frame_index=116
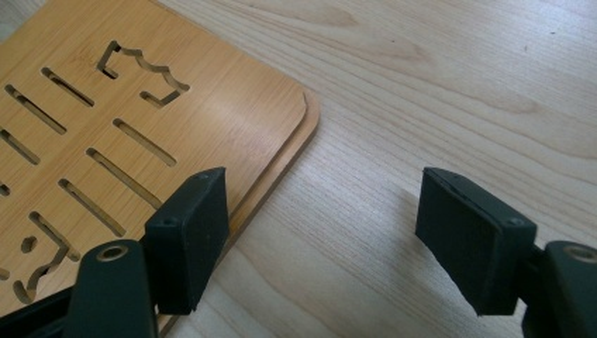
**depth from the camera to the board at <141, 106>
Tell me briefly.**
127 mm from the camera.

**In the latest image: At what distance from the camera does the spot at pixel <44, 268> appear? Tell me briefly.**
Somewhere near 110 mm.

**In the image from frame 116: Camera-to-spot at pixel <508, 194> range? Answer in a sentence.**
The spot at pixel <508, 194> sits about 110 mm away.

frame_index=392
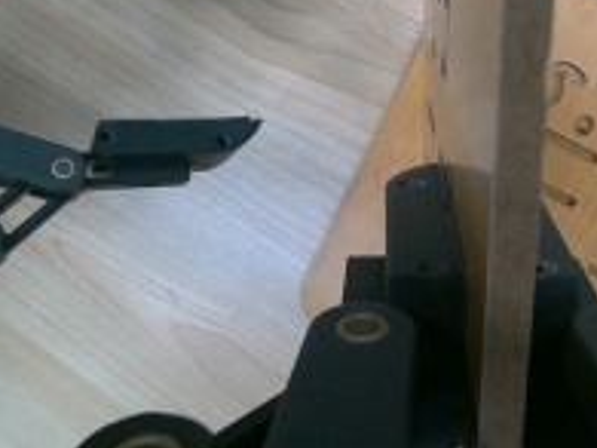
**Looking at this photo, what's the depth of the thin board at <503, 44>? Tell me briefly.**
Looks like 53 mm.

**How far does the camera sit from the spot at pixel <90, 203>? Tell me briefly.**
About 273 mm from the camera.

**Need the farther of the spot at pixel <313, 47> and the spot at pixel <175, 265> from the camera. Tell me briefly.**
The spot at pixel <175, 265>, I'd say.

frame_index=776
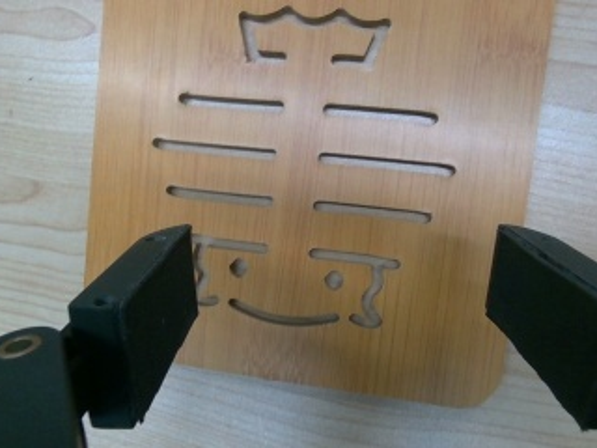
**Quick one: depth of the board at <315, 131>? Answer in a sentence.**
It's roughly 129 mm from the lens.

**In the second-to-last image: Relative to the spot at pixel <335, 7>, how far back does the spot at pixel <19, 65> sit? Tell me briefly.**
by 54 mm

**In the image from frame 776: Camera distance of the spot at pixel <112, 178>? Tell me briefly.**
142 mm from the camera.

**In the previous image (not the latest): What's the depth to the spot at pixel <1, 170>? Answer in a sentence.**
The spot at pixel <1, 170> sits about 154 mm away.

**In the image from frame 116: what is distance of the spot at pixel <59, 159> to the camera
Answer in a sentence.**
I'd say 122 mm.

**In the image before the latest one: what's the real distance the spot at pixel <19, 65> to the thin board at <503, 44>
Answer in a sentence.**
The distance is about 252 mm.

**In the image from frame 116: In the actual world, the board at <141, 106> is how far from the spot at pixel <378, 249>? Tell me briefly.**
Somewhere around 110 mm.

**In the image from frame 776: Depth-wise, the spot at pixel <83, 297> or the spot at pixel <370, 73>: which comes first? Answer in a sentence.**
The spot at pixel <83, 297> sits closer.

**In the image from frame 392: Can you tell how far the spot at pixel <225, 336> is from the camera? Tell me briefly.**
263 mm or so.

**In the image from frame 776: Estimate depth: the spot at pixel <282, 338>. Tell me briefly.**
About 134 mm from the camera.

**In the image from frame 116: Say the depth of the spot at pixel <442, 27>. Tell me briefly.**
Approximately 135 mm.

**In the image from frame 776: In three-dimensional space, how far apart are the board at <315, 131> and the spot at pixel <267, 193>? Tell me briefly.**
Roughly 25 mm in a straight line.

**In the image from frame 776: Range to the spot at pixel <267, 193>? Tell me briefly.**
133 mm.

